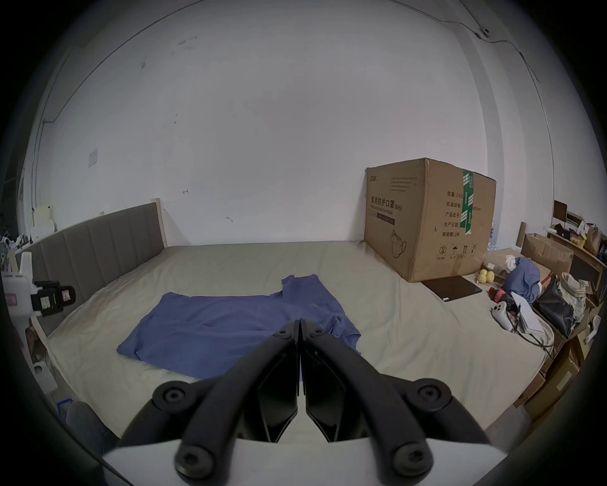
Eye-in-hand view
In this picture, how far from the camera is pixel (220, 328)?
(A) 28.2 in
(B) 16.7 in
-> B
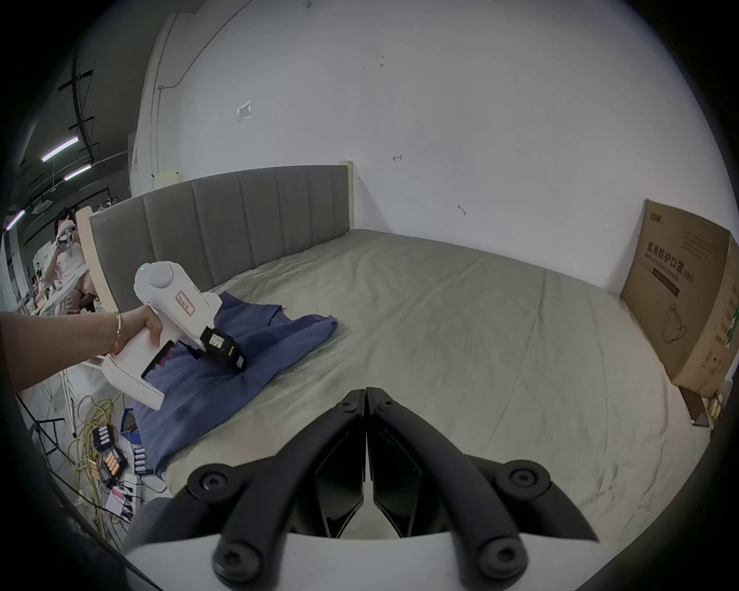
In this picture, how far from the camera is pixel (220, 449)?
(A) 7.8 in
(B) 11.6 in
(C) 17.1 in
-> A
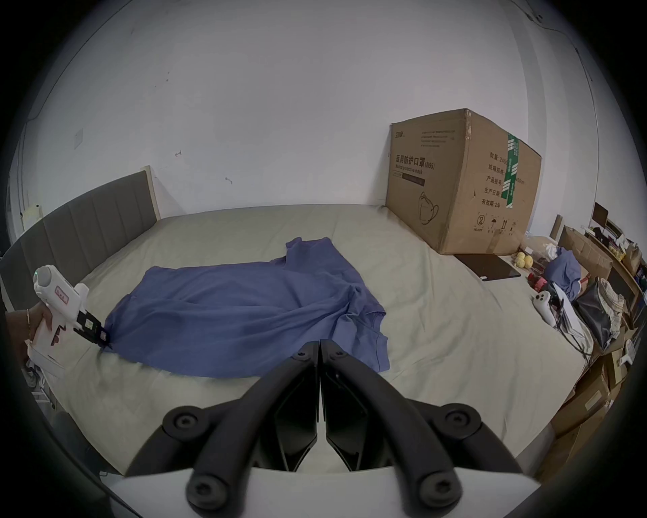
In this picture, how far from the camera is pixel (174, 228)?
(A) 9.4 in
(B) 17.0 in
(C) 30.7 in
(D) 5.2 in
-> C
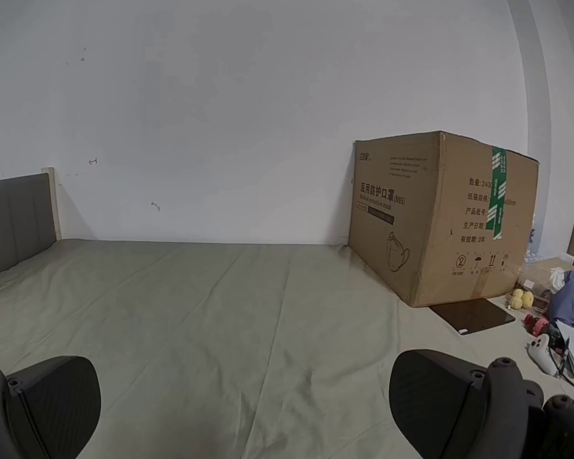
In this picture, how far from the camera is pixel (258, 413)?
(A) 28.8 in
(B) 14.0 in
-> B
